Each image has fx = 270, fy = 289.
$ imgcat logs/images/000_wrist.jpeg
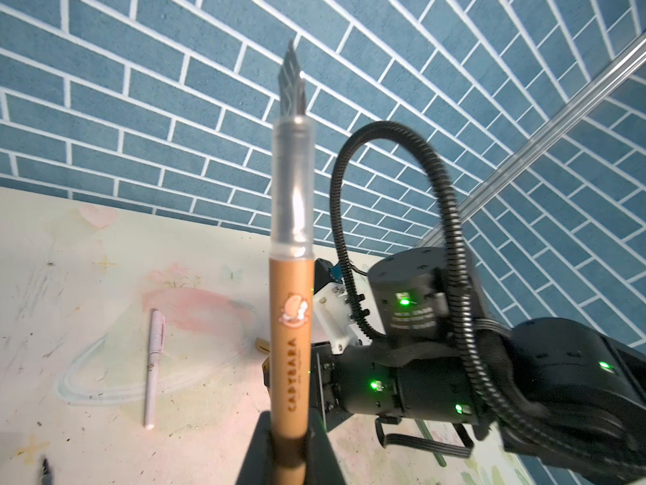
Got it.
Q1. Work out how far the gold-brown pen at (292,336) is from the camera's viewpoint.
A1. Depth: 6.4 centimetres.

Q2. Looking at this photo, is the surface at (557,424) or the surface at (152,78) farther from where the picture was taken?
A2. The surface at (152,78) is farther.

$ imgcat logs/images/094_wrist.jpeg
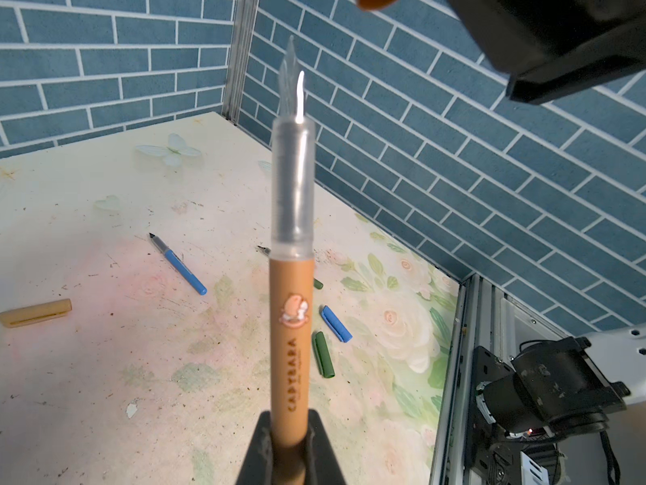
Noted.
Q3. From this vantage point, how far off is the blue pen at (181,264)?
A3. 35.2 centimetres from the camera.

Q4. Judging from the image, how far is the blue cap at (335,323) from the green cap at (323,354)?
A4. They're about 5.3 centimetres apart.

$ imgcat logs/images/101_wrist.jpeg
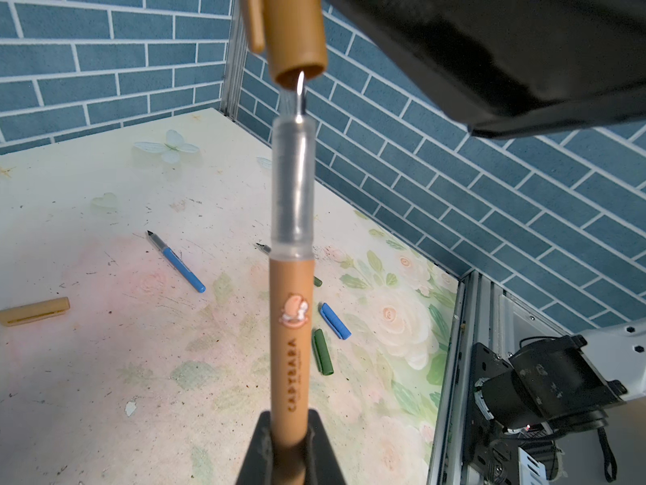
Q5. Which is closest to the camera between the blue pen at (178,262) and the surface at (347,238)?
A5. The blue pen at (178,262) sits closer.

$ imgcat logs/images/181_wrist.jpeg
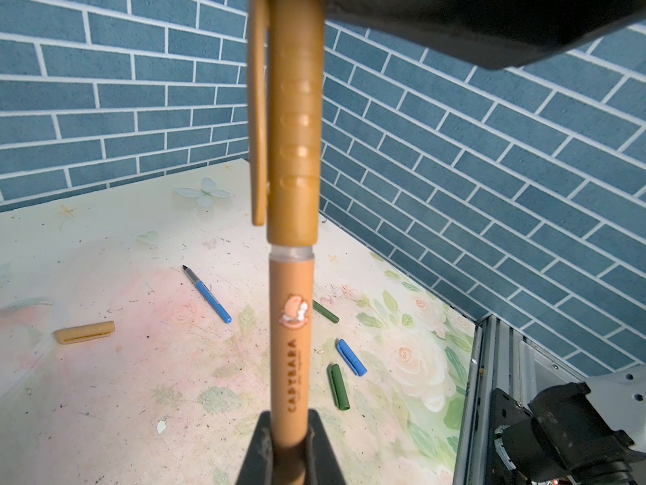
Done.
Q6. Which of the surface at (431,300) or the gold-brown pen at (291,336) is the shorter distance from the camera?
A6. Looks like the gold-brown pen at (291,336).

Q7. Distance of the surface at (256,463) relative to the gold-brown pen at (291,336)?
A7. Looks like 3.3 centimetres.

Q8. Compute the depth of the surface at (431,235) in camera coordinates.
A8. The camera is 67.9 centimetres from the surface at (431,235).

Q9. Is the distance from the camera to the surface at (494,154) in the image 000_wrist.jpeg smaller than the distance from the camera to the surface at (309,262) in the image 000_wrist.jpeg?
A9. Nope

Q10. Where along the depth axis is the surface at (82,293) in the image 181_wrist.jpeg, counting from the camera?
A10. The surface at (82,293) in the image 181_wrist.jpeg sits about 32.0 centimetres away.

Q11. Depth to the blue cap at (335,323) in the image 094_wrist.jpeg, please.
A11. Its depth is about 39.7 centimetres.

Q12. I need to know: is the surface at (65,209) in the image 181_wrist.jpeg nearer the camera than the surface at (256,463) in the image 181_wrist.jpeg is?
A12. Nope

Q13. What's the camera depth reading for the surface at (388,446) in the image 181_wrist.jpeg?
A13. 34.9 centimetres from the camera.

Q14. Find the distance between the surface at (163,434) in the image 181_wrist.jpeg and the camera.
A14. The surface at (163,434) in the image 181_wrist.jpeg sits about 25.3 centimetres away.

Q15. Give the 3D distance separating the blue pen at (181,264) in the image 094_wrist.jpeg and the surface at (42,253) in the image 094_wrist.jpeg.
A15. Somewhere around 16.1 centimetres.

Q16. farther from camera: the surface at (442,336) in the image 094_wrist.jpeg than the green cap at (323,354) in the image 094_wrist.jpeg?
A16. Yep

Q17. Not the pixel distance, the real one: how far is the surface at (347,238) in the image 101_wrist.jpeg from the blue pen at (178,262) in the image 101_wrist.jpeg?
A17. Roughly 32.3 centimetres in a straight line.

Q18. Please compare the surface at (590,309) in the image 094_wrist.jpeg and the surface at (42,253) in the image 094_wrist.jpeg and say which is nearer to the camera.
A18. That would be the surface at (42,253) in the image 094_wrist.jpeg.

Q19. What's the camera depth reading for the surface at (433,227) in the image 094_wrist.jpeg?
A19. It's about 66.9 centimetres away.

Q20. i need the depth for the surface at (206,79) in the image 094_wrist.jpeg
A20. Depth: 63.1 centimetres.

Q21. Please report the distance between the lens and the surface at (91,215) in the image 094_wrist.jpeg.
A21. That's 35.2 centimetres.

